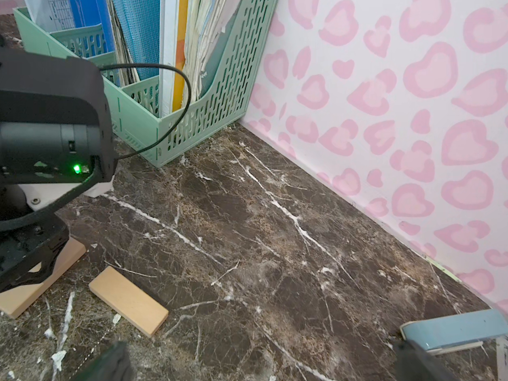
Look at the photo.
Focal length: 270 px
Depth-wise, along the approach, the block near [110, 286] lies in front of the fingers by 175 mm.
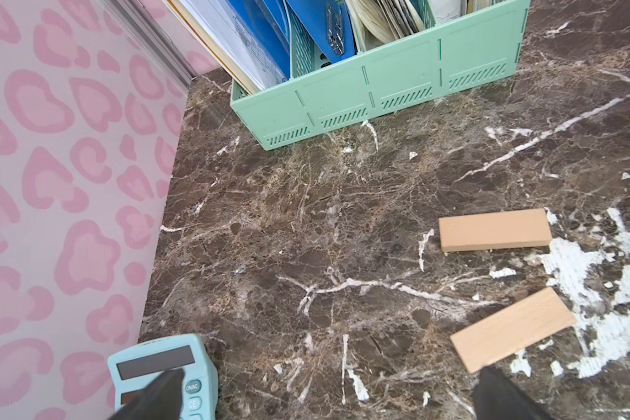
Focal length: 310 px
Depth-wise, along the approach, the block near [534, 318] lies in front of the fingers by 120 mm.
